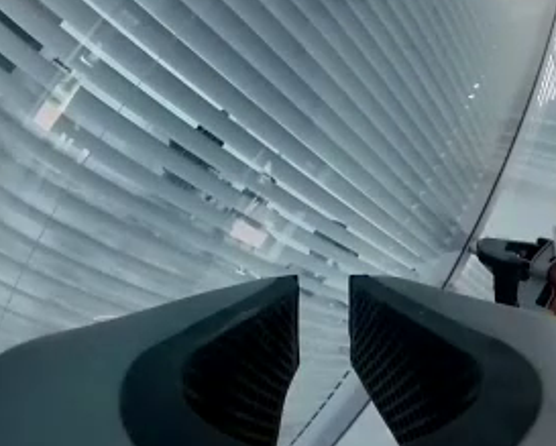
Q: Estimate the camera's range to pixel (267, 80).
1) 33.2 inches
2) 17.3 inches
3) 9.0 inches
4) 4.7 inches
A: 3
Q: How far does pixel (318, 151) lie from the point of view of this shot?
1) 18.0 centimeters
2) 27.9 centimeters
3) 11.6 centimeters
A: 2
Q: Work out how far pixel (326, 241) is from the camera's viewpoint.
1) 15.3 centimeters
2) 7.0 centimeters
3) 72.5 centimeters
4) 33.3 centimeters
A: 4
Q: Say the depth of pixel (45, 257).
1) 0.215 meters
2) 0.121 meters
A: 1
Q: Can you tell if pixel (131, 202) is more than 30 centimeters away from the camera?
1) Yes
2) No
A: 2
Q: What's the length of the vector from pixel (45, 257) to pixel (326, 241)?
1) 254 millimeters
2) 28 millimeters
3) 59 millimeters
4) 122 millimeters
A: 1
